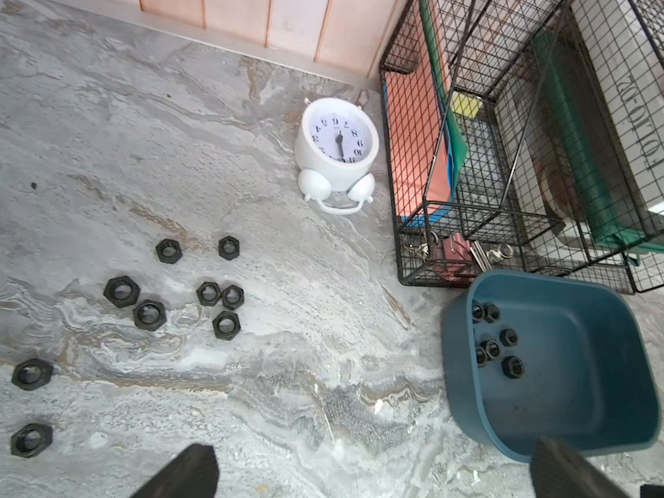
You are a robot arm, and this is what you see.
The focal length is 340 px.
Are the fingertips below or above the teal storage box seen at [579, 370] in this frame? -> Below.
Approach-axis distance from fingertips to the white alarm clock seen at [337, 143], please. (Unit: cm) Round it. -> 31 centimeters.
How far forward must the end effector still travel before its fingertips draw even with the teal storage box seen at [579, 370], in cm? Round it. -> 25 centimeters.
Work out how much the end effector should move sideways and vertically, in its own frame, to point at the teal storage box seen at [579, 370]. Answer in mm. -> Right by 252 millimeters and down by 211 millimeters.
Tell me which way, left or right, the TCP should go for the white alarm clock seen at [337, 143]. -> Left.
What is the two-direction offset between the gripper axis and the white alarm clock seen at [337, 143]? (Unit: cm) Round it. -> Left by 4 centimeters and up by 3 centimeters.
